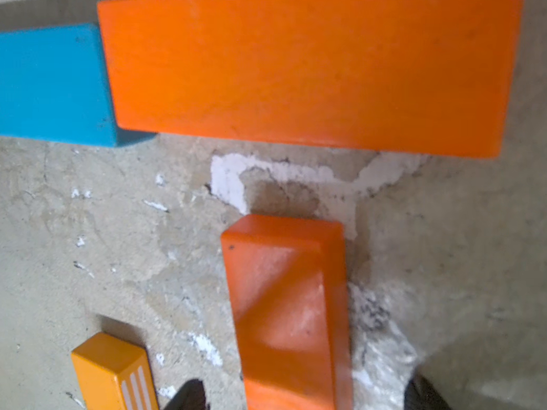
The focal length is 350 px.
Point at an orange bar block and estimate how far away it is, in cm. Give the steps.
Pixel: (109, 361)
Endpoints: (86, 408), (154, 389)
Size in the image = sqrt((154 - 86)^2 + (408 - 389)^2) = 71 px
True size: about 3.0 cm
Depth = focal length * true size / size in the image = 350 * 3.0 / 71 = 14.8 cm
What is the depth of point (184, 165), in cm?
10.7
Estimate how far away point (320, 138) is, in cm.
7.0
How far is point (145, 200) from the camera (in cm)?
11.9
